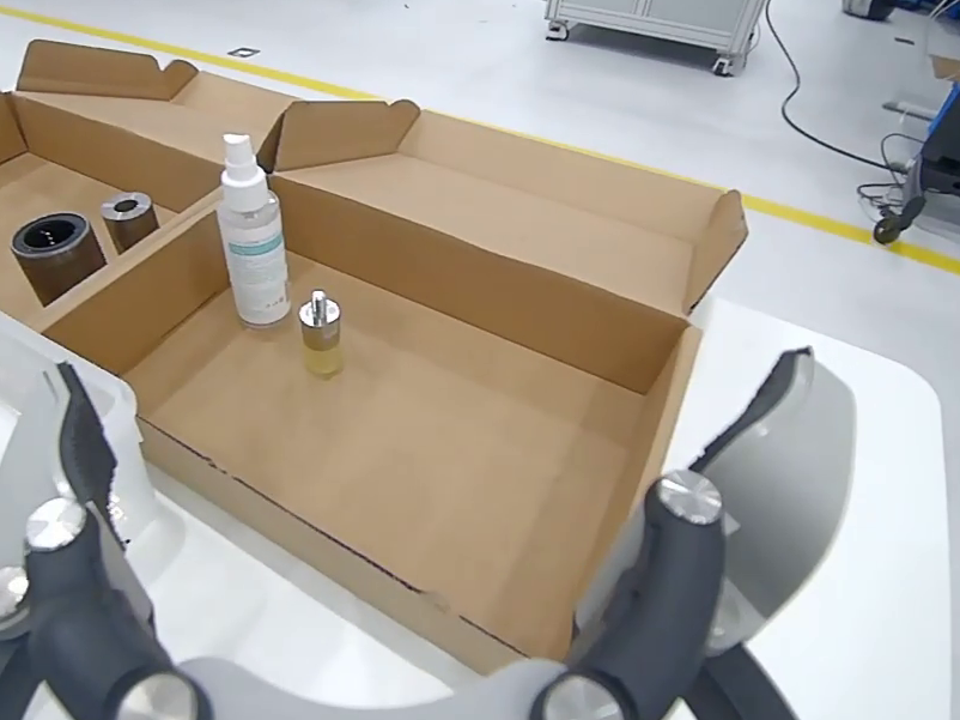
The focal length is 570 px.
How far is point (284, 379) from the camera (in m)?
0.39
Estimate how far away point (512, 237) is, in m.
0.42
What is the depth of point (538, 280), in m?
0.38
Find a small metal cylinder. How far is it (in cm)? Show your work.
Location: (58, 250)
Edge pixels: (23, 271), (93, 234)
Apparent span = √((93 − 23)² + (271 − 234)²) = 79 px
Actual span ≈ 5.0 cm
Depth = focal length × actual span ÷ apparent span = 570 × 5.0 ÷ 79 = 36.1 cm
